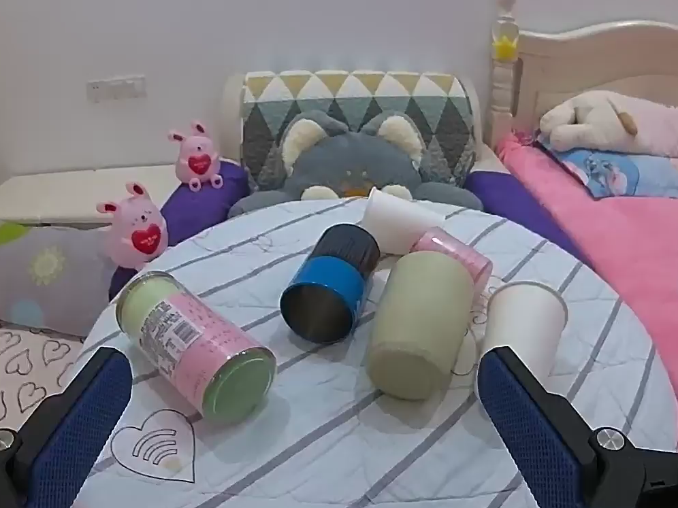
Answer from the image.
the blue-and-black metal cup at (324, 296) how wide
No need to be exact.
6 centimeters.
If you measured straight from the blue-and-black metal cup at (324, 296) to the pink cup at (433, 241) with a ruler, what would you get? No need to be exact.
12 centimeters.
What's the z-distance of the blue-and-black metal cup at (324, 296) from the camera? No need to be exact.
33 centimeters.
